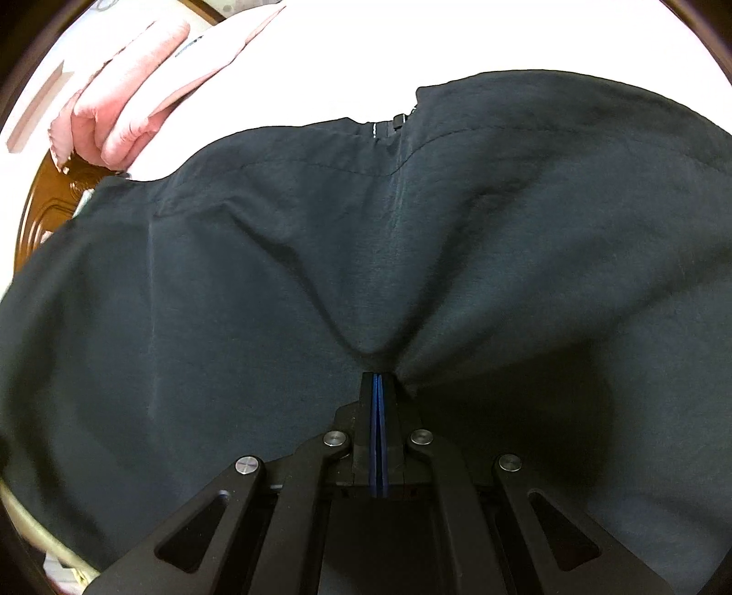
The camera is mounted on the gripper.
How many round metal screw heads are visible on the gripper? Four screw heads
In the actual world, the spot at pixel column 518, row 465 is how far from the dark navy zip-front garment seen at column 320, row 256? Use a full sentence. Taking depth into account, the spot at pixel column 518, row 465 and the dark navy zip-front garment seen at column 320, row 256 are 0.124 m apart.
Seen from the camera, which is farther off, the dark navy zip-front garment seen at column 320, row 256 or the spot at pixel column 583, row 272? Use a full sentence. Out of the dark navy zip-front garment seen at column 320, row 256 and the spot at pixel column 583, row 272, the one further from the camera is the dark navy zip-front garment seen at column 320, row 256.
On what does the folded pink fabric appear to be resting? The folded pink fabric appears to be resting on a white surface.
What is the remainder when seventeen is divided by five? The remainder is two.
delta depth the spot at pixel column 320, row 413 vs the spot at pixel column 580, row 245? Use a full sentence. How much farther the spot at pixel column 320, row 413 is than the spot at pixel column 580, row 245 from the camera: 0.030 m.
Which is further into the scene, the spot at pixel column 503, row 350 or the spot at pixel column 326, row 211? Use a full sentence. Checking the spot at pixel column 503, row 350 against the spot at pixel column 326, row 211, the farther from the camera turns out to be the spot at pixel column 326, row 211.
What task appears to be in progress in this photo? Handling or folding a dark garment
